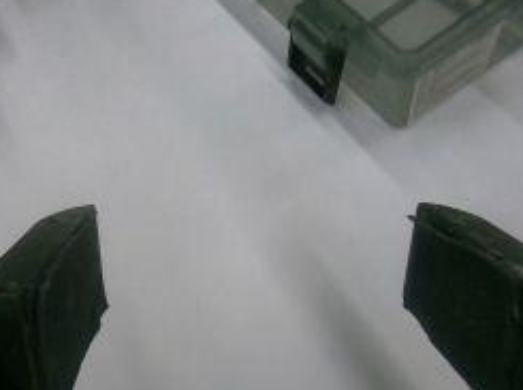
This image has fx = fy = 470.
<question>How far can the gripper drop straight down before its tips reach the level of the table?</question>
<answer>About 0.052 meters</answer>
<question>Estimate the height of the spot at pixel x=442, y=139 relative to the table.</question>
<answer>About 0.000 meters</answer>
